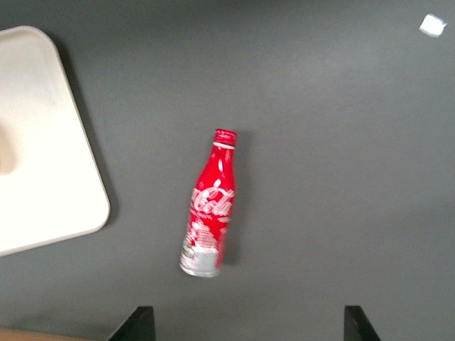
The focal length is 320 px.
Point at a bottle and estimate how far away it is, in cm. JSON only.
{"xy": [213, 196], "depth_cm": 38.8}
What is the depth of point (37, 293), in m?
0.450
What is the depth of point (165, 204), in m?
0.436
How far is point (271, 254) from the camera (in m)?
0.450
